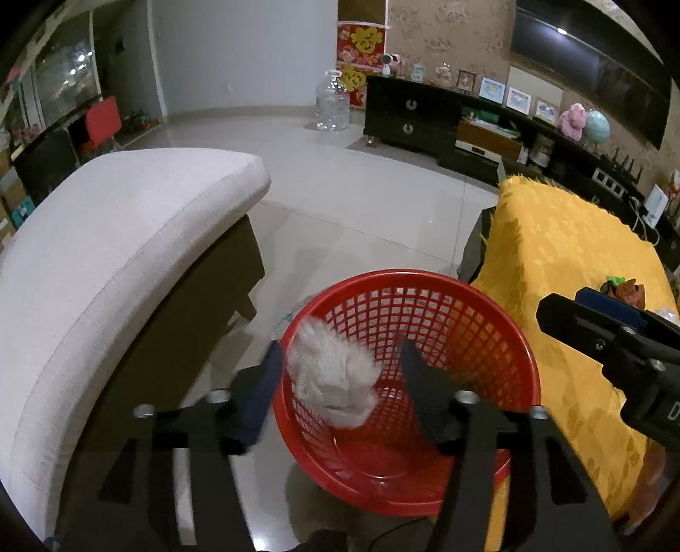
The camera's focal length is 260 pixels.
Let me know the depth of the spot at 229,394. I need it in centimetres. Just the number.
7.5
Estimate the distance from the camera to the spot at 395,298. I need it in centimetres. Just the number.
26.3
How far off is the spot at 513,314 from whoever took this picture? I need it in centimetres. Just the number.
24.3
